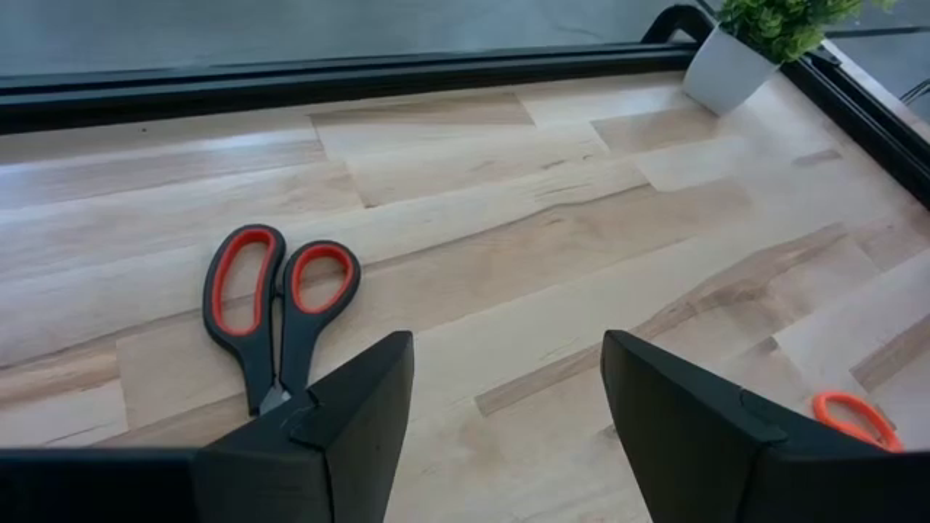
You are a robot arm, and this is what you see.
Tell me which way, left or right, the TCP should go for the red-handled scissors near [300, 336]. Reply in plain English.
=> The lateral correction needed for the red-handled scissors near [300, 336] is to the left.
Tell me which way, left or right, the TCP should go for the small green potted plant near [756, 37]. Reply in plain English.
=> The lateral correction needed for the small green potted plant near [756, 37] is to the right.
What forward distance along the gripper's pointing direction separates the fingertips from the small green potted plant near [756, 37] (cm)? Reply in plain English.
=> The approach-axis offset between the TCP and the small green potted plant near [756, 37] is 36.2 cm.
Compute the depth of the red-handled scissors near [300, 336] in camera coordinates. (Unit: cm) Reply in plain English.
=> From where the picture was taken, the red-handled scissors near [300, 336] are about 23.1 cm away.
In the gripper frame, how far must I translate up or down so I'm aligned with the small green potted plant near [756, 37] (cm)? Reply in plain English.
=> Relative to where the jaws point in the wrist view, the small green potted plant near [756, 37] is 10.5 cm up.
